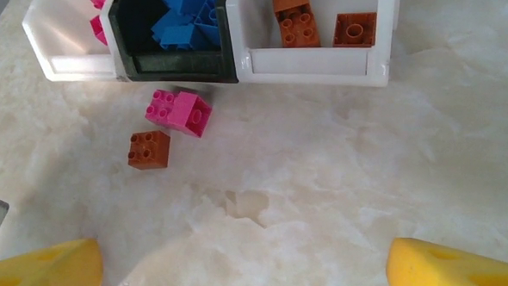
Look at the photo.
The off-center distance of the black tray at (175, 71) from the gripper centerline is 6.3cm left.
Along the gripper's pointing direction, the black tray at (175, 71) lies ahead of the fingertips by 23.8cm.
